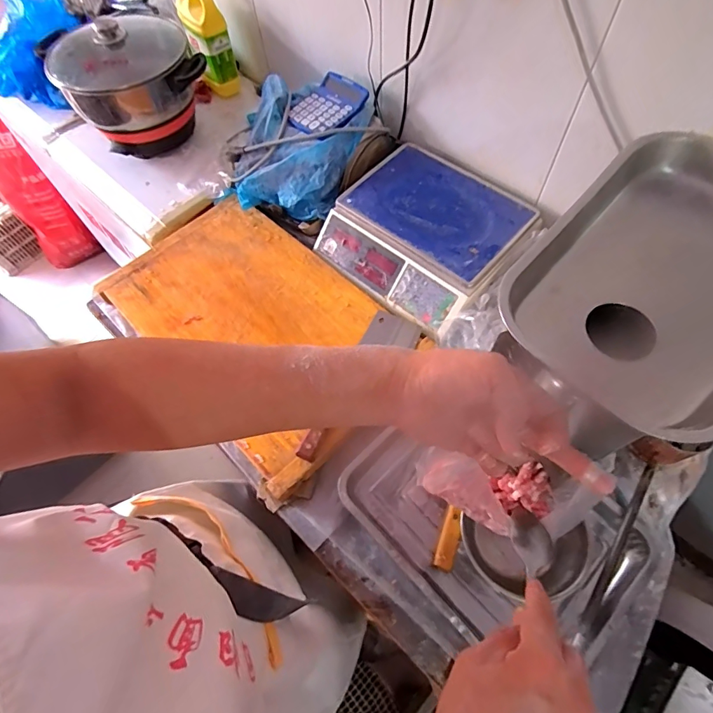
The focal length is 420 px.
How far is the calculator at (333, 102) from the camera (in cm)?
86.5
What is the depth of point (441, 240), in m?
0.78
